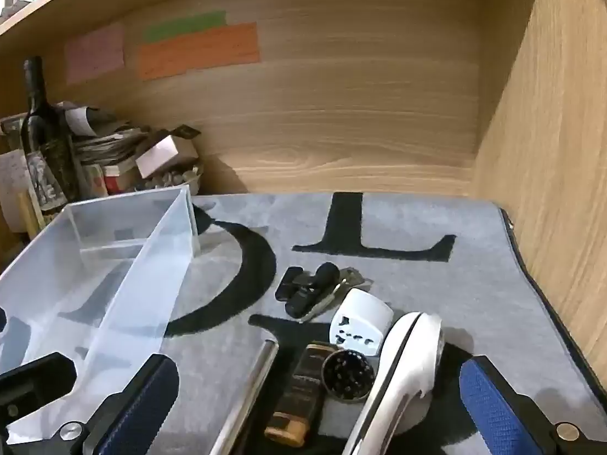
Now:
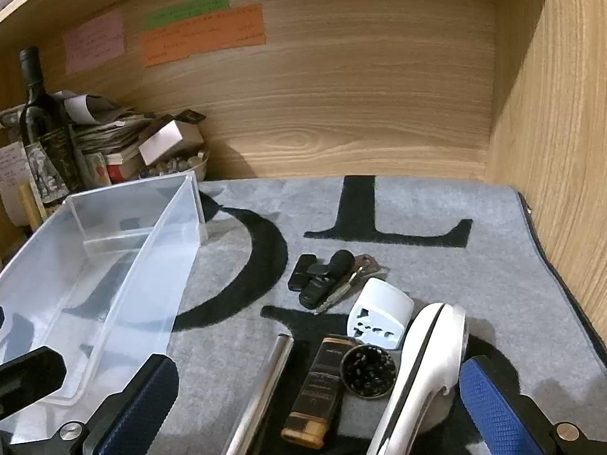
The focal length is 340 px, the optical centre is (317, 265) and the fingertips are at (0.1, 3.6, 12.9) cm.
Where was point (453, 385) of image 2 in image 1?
[429, 389]
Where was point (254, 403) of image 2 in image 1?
[239, 404]
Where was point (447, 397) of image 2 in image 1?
[424, 400]
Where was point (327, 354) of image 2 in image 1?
[309, 359]
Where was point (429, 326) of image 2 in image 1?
[405, 334]
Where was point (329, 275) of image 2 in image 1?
[314, 286]
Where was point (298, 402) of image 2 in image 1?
[281, 403]
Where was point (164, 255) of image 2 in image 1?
[158, 264]
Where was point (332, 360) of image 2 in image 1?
[314, 365]
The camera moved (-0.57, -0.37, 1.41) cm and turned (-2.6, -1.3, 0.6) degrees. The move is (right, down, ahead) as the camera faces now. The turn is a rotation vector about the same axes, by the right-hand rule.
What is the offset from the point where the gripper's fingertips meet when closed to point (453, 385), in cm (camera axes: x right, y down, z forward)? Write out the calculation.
In image 1: (429, 389)
Lens distortion: too large to triangulate
Depth ~ 17.1 cm
Right of the camera ~ 7.6 cm
Down from the camera ~ 6.7 cm
Offset = (right, down, depth) - fingertips = (7.6, 6.7, 17.1) - (0.1, 3.6, 12.9) = (7.5, 3.1, 4.2) cm
Would the fingertips close on that exact spot? no
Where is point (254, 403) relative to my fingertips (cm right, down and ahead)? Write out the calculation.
In image 1: (239, 404)
Lens distortion: too large to triangulate
Depth ~ 18.1 cm
Right of the camera ~ -3.6 cm
Down from the camera ~ 7.9 cm
Offset = (right, down, depth) - fingertips = (-3.6, 7.9, 18.1) - (0.1, 3.6, 12.9) = (-3.7, 4.3, 5.2) cm
Would the fingertips close on that exact spot? no
